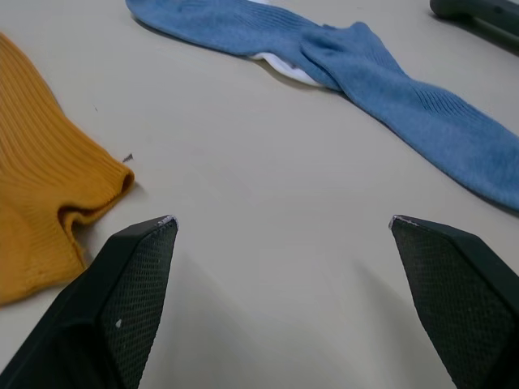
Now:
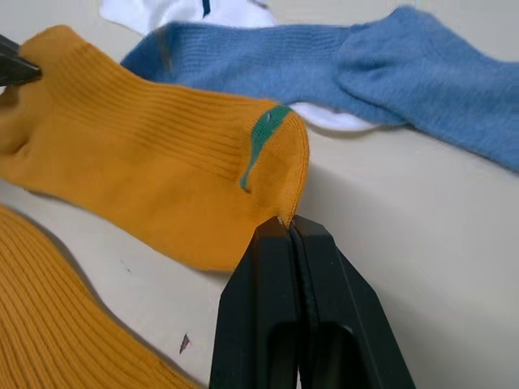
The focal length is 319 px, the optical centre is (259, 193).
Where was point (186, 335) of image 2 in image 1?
[130, 154]
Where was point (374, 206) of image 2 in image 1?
[299, 124]
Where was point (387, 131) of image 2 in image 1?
[326, 92]
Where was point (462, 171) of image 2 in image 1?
[366, 125]
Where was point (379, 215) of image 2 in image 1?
[301, 130]
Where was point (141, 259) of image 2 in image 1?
[110, 103]
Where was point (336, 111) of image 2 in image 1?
[293, 66]
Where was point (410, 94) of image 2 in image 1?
[347, 69]
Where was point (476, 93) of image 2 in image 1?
[389, 84]
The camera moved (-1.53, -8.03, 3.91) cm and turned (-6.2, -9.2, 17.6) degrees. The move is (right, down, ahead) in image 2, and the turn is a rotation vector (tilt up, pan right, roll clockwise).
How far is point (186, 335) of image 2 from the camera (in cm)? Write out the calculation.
Match in image 1: (130, 154)
Lens distortion: small
With the camera's turn undone = (130, 154) rotated by (6.2, 9.2, -17.6) degrees = (174, 154)
Disparity in y = 154 − 335 = -181 px
Pixels from centre = 154 − 193 = -39 px
Depth = (focal length × move down − pixels from centre × move ahead) / disparity = (319 × (-8.03) − (-39) × 3.91) / (-181) = (-2561.57 − (-152.49)) / (-181) = -2409.08 / (-181) = 13.3 cm
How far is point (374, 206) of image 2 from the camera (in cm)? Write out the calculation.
Match in image 1: (299, 124)
Lens distortion: small
With the camera's turn undone = (299, 124) rotated by (6.2, 9.2, -17.6) degrees = (324, 67)
Disparity in y = 67 − 206 = -139 px
Pixels from centre = 67 − 193 = -126 px
Depth = (focal length × move down − pixels from centre × move ahead) / disparity = (319 × (-8.03) − (-126) × 3.91) / (-139) = (-2561.57 − (-492.66)) / (-139) = -2068.91 / (-139) = 14.9 cm
